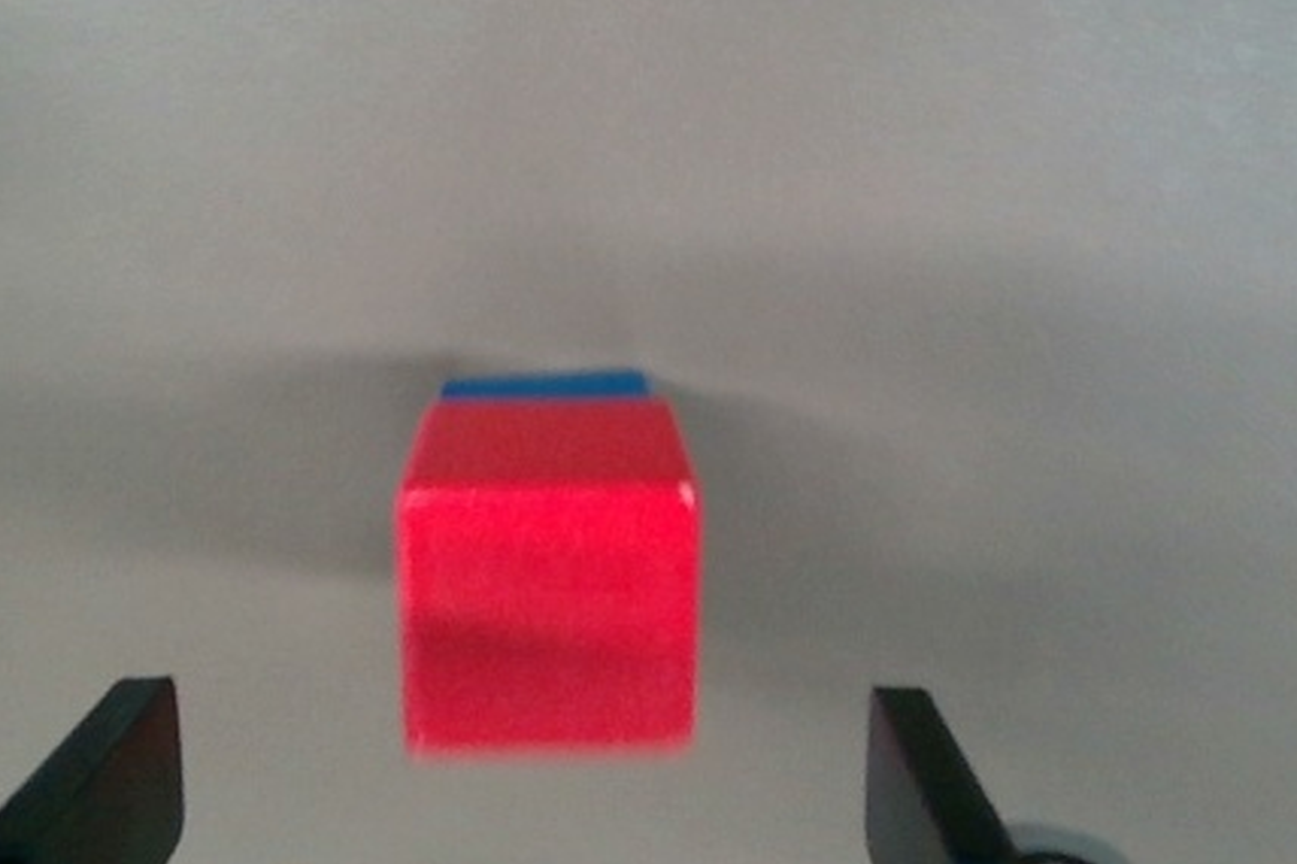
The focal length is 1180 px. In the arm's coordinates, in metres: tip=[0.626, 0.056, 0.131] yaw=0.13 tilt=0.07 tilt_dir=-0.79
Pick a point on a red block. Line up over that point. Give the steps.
Red block: at (550, 513)
Going straight down, the gripper lands at: (538, 585)
Offset right in the image ≈ 0.003 m
Offset up in the image ≈ 0.013 m
Image right, in the arm's axes = (cos(yaw), sin(yaw)) = (cos(0.13), sin(0.13)) = (0.992, 0.130)
Image up, in the arm's axes = (-sin(yaw), cos(yaw)) = (-0.130, 0.992)
Move = offset right × image right + offset up × image up = 0.003 × (0.992, 0.130) + 0.013 × (-0.130, 0.992) = (0.001, 0.013) m
New position = tip + move = (0.626, 0.056) + (0.001, 0.013) = (0.627, 0.069) m
Length of the move = √(0.001² + 0.013²) = 0.013 m
Lined up already (within 0.02 m)? 0.013 < 0.02, so yes
